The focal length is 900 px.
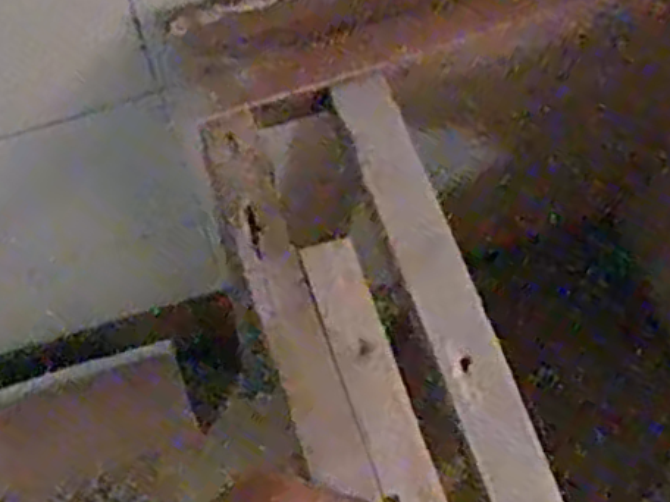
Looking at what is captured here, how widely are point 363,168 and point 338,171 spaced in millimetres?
17

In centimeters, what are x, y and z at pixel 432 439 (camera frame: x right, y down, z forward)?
(5.9, 11.5, 54.7)

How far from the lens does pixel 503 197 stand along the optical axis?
0.650 m

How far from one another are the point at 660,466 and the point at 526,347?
4.11 inches

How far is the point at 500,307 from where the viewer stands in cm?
59.5

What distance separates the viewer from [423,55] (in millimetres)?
675

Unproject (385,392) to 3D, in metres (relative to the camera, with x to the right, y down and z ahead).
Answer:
(0.031, 0.088, 0.558)

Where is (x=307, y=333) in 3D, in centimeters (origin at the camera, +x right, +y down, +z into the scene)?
(-1.8, 5.3, 56.7)

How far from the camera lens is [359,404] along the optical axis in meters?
0.552

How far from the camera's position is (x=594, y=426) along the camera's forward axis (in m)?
0.557

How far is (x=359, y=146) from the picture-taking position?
635 millimetres

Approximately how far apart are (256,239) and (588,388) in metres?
0.230

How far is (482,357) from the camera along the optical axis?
571mm

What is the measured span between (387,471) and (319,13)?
0.322 meters

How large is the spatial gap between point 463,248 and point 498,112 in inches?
4.99

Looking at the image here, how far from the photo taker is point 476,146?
0.667 m

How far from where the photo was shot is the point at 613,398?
0.571 meters
